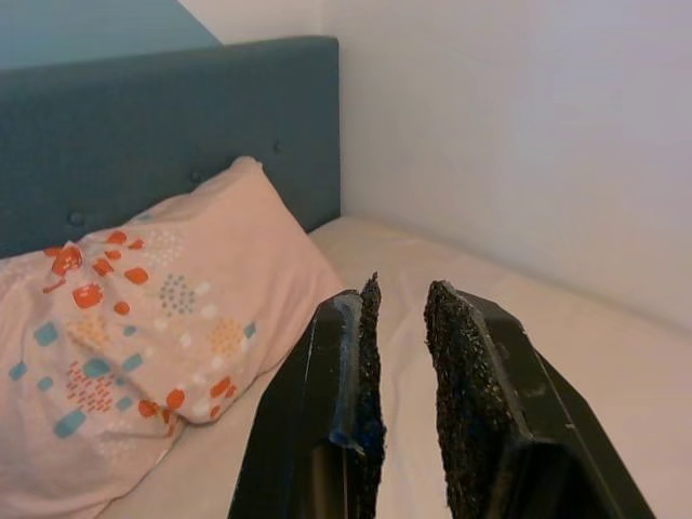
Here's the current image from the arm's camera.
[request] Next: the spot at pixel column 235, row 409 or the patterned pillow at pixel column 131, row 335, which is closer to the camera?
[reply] patterned pillow at pixel column 131, row 335
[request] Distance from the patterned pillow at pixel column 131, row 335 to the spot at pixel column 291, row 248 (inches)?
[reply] 11.9
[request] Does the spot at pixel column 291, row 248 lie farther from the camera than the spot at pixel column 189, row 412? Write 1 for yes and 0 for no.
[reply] 1
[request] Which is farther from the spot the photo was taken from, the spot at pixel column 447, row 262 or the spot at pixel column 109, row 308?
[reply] spot at pixel column 447, row 262
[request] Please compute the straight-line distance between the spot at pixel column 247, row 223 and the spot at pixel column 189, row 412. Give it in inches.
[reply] 12.2
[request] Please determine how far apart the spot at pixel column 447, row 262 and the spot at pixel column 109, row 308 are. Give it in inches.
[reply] 27.7
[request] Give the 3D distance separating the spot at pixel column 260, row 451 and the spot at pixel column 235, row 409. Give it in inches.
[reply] 27.7
